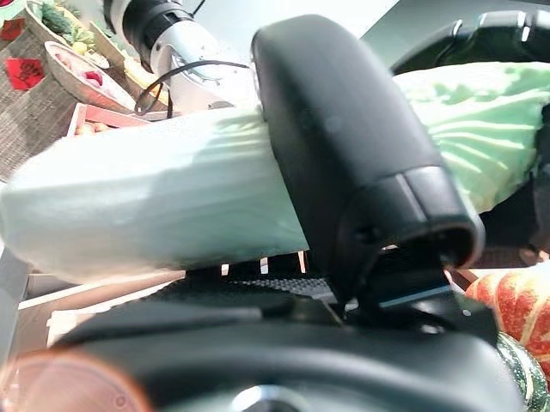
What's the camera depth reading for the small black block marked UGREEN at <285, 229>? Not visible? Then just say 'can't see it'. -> can't see it
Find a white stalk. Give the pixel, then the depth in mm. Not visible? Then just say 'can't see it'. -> <146, 206>, 85 millimetres
